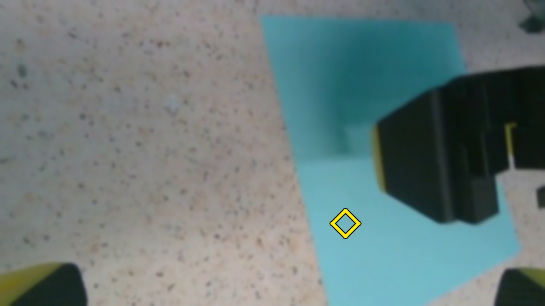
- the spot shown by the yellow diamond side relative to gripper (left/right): right
